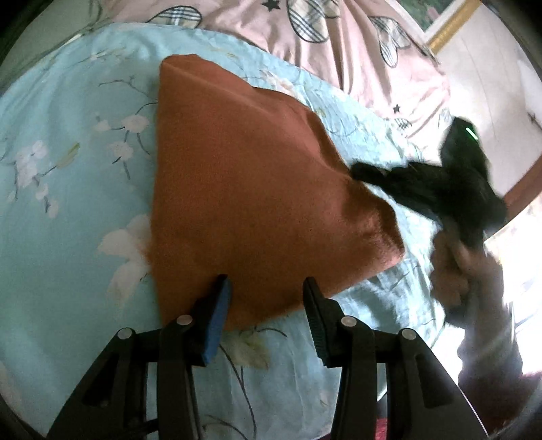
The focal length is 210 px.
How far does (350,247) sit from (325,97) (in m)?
0.452

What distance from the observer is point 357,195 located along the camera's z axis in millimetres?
208

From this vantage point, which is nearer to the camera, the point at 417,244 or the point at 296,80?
the point at 417,244

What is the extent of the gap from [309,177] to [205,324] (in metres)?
0.154

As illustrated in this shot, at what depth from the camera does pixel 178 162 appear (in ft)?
0.454

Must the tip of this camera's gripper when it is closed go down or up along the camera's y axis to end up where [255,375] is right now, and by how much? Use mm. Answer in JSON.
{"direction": "down", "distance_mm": 61}

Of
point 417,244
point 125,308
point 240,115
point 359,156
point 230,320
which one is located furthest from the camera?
point 359,156

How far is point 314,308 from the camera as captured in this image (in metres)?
0.092

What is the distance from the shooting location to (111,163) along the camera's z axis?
131 mm

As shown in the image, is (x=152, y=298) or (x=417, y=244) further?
(x=417, y=244)

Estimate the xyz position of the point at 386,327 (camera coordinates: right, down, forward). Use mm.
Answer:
(127, 107, 176)

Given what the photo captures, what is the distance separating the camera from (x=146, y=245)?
0.118 m

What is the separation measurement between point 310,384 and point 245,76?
45.1 centimetres

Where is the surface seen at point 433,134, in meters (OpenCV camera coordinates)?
(0.803, -0.447, 0.686)

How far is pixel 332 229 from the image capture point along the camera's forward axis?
0.176m

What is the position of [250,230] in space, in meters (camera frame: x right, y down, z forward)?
(-0.011, 0.002, 0.145)

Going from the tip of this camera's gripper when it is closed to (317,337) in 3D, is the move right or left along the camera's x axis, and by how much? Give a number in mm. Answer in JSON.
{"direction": "right", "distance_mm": 23}

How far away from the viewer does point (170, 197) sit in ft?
0.428

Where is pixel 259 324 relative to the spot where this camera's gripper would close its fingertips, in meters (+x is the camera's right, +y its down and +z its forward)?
(-0.005, 0.031, 0.000)

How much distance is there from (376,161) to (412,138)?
0.531 meters

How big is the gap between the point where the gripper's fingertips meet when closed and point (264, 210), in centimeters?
5.2

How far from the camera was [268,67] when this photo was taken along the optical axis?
37.2 centimetres

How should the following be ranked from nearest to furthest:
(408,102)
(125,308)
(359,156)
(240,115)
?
1. (125,308)
2. (240,115)
3. (359,156)
4. (408,102)

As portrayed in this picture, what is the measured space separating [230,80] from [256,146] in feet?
0.444

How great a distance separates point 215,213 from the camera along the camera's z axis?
13.8 cm

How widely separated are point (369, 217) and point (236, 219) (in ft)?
0.464

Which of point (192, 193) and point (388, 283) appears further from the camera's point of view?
point (388, 283)
